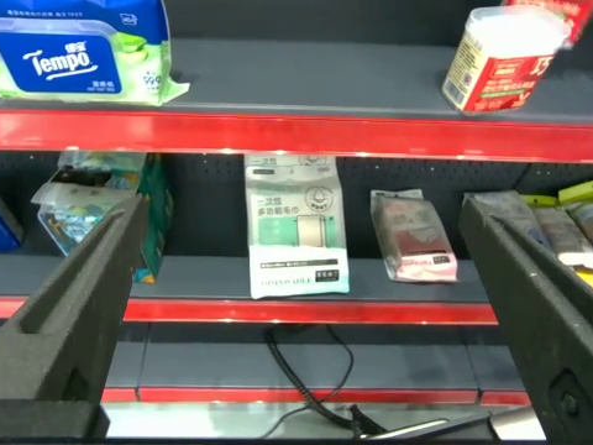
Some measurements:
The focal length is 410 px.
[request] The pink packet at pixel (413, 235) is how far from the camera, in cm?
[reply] It's roughly 78.1 centimetres from the lens.
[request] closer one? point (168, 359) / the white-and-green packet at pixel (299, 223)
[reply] That's the white-and-green packet at pixel (299, 223).
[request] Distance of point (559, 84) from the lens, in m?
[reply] Depth: 0.459 metres.
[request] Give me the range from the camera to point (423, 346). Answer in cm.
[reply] I'd estimate 110.2 centimetres.
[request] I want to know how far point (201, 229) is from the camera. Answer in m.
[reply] Roughly 0.794 metres.
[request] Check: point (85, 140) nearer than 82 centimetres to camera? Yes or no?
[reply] Yes.
